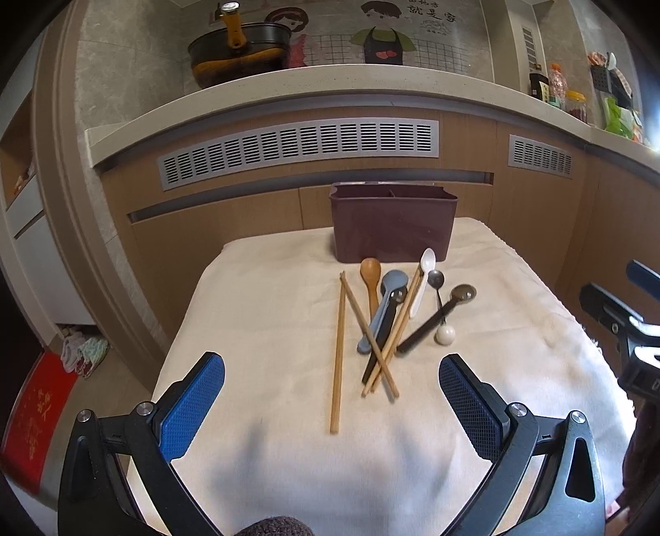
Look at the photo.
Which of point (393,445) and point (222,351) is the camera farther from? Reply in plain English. Point (222,351) is farther.
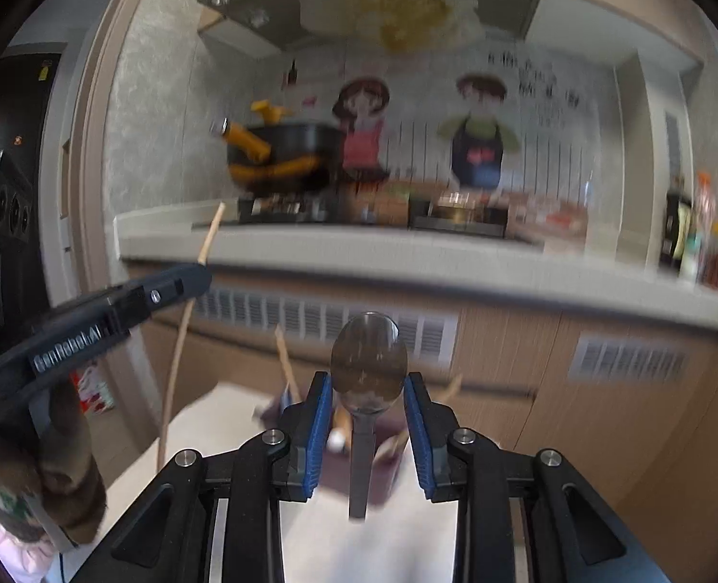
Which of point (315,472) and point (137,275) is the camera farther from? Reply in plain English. Point (137,275) is farther.
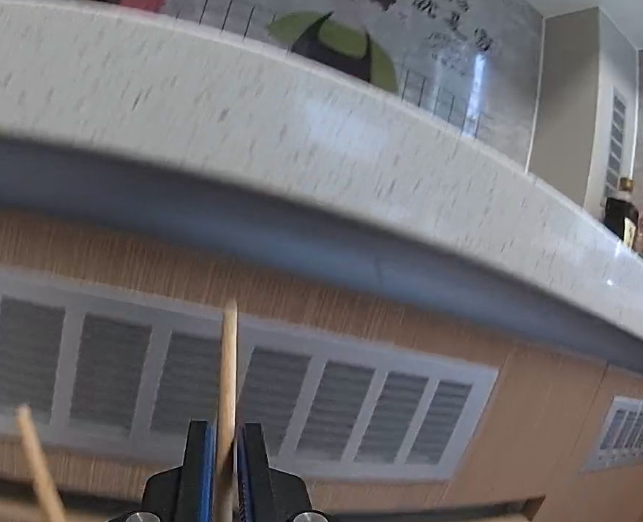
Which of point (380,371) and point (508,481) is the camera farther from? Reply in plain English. Point (508,481) is farther.
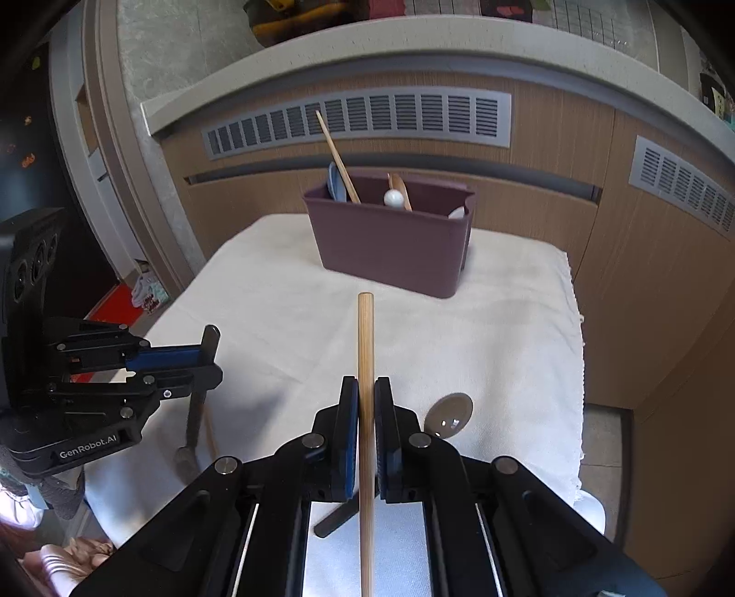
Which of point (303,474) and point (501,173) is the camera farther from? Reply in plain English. Point (501,173) is farther.
